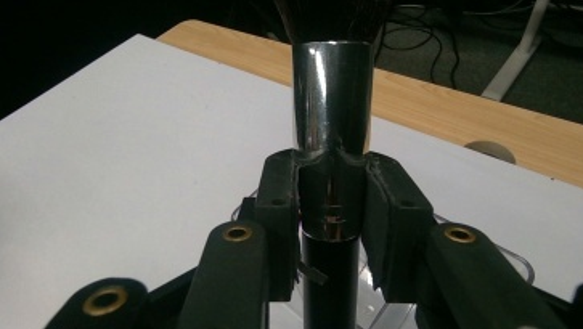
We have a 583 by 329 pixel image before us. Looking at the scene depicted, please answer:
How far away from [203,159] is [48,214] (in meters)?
0.163

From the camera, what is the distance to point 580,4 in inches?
59.34

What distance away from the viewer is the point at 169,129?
0.407m

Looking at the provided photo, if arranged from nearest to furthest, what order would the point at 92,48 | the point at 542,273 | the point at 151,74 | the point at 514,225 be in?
the point at 542,273, the point at 514,225, the point at 151,74, the point at 92,48

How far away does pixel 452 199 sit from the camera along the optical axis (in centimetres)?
28.1

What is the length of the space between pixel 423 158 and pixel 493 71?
54.99 inches

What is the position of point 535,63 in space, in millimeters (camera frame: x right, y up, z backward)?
(1012, 420, -1418)

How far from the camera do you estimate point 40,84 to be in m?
0.726

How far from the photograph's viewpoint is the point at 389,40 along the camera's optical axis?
1707 mm

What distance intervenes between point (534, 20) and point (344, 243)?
167.4 centimetres

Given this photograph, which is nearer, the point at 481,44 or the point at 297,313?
the point at 297,313

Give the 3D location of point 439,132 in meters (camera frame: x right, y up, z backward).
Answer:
(0.154, 0.033, -0.360)

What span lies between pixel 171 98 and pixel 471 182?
0.356 meters

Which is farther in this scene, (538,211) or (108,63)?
(108,63)

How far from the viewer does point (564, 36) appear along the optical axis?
4.926 feet

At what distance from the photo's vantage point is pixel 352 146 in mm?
81

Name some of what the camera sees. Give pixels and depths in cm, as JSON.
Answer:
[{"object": "brush", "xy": [333, 132], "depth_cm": 8.0}]

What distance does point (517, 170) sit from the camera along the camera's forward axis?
28.6 centimetres
